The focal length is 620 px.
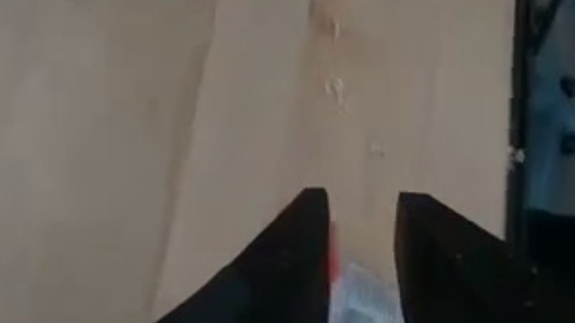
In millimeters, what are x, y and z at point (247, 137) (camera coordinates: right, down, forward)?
(-17, -11, 271)

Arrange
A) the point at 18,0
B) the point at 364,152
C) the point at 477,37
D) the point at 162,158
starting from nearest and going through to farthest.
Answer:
the point at 18,0
the point at 162,158
the point at 364,152
the point at 477,37

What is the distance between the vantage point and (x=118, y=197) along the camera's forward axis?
238mm

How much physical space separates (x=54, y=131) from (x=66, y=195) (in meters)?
0.023

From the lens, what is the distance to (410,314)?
95 mm

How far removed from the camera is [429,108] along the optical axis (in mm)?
335

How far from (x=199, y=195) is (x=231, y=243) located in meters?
0.025

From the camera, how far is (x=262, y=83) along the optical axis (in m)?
0.277

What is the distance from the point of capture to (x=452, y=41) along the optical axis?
1.150ft

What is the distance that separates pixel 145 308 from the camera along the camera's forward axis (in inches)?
9.47

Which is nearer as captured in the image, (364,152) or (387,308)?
(387,308)

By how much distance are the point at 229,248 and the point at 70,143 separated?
7.7 centimetres

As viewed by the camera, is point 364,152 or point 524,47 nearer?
point 364,152

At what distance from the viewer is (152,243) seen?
0.800 feet

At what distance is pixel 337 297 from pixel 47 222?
11.4 cm

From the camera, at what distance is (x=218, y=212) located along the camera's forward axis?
0.854ft

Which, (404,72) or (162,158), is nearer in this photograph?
(162,158)

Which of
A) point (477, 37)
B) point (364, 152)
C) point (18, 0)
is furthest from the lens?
point (477, 37)

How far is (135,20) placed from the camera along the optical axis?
24.6cm

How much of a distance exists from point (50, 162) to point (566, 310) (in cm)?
19.7

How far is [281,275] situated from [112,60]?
7.35 inches

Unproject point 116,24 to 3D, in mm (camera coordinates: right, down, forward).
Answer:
(-66, -54, 242)

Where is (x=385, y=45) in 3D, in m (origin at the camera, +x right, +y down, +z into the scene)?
(0.051, -0.061, 0.320)
